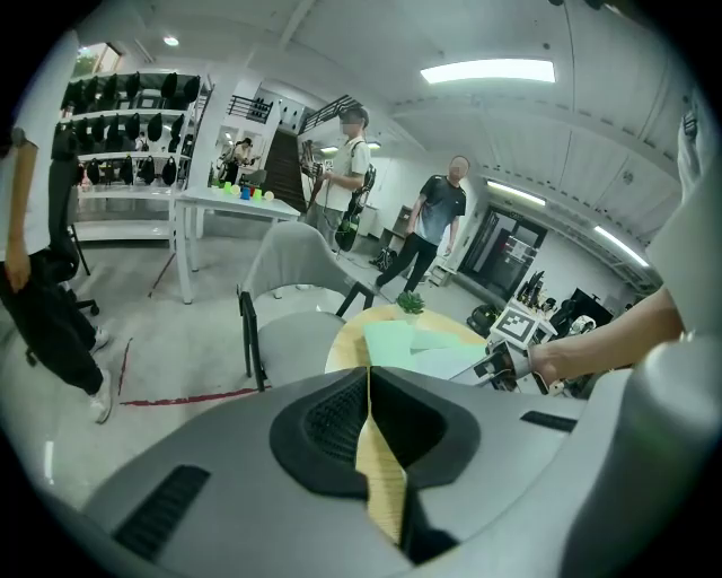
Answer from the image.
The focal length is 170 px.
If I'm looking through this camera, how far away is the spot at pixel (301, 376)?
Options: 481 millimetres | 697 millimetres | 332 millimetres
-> 481 millimetres
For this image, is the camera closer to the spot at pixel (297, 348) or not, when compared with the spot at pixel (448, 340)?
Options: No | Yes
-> No
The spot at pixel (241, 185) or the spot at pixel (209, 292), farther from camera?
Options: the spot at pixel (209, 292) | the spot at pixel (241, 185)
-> the spot at pixel (241, 185)
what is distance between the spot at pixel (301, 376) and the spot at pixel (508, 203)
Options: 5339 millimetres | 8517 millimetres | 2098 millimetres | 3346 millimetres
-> 5339 millimetres
